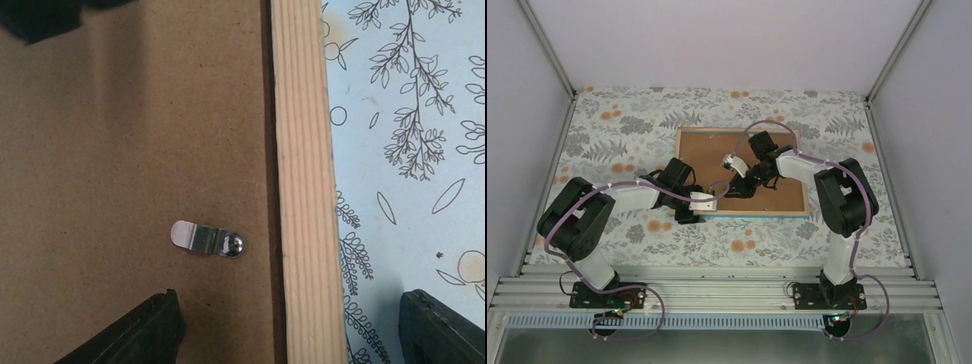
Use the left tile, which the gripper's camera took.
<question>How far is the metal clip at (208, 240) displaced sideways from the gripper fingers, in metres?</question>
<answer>left by 0.023</answer>
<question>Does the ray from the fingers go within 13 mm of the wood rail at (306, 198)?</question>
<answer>No</answer>
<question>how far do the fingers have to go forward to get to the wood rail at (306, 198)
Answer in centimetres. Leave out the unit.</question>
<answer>1.1</answer>
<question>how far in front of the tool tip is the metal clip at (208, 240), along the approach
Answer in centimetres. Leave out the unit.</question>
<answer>1.0</answer>
